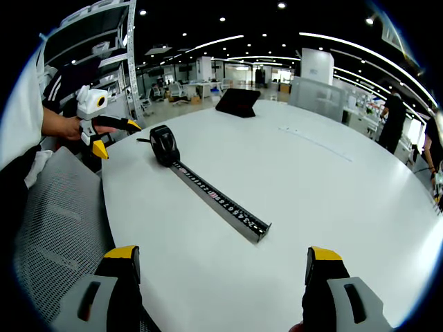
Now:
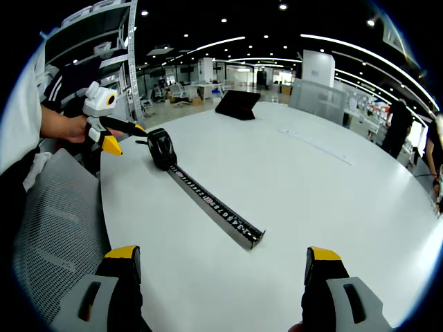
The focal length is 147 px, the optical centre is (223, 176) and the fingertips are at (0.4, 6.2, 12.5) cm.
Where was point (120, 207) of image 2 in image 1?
[121, 204]
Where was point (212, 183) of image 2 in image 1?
[216, 178]
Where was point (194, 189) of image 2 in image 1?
[199, 185]
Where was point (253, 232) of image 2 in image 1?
[259, 225]
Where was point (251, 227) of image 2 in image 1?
[257, 221]
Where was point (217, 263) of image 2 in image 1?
[219, 260]
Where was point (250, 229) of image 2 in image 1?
[256, 223]
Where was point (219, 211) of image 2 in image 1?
[225, 206]
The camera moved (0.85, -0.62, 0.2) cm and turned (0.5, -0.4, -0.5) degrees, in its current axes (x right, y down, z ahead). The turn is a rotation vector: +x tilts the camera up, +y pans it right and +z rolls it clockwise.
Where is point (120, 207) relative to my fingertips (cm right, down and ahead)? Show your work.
Match in image 1: (121, 204)
Lens distortion: too large to triangulate
Depth by eye ≈ 22.9 cm
Right of the camera ≈ -20.0 cm
Down from the camera ≈ 5.9 cm
From the fingertips = (right, down, depth) - fingertips = (-20.0, 5.9, 22.9) - (0.4, 6.2, 12.5) = (-20.4, -0.3, 10.4) cm
Is that point where the fingertips would close? no
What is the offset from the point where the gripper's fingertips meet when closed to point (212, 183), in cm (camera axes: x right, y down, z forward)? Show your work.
Match in image 1: (216, 178)
Lens distortion: small
With the camera's turn undone = (216, 178) rotated by (-0.5, 0.4, 0.5) degrees = (217, 179)
Disparity in x = 217 - 212 = 5 px, too small to triangulate
Depth by eye ≈ 27.8 cm
Right of the camera = (x - centre x) * depth / focal length = (212 - 223) * 27.8 / 147 = -2.1 cm
Down from the camera = (y - centre y) * depth / focal length = (183 - 176) * 27.8 / 147 = 1.3 cm
From the fingertips = (right, down, depth) - fingertips = (-2.1, 1.3, 27.8) - (0.4, 6.2, 12.5) = (-2.5, -4.9, 15.3) cm
Is that point where the fingertips would close? no
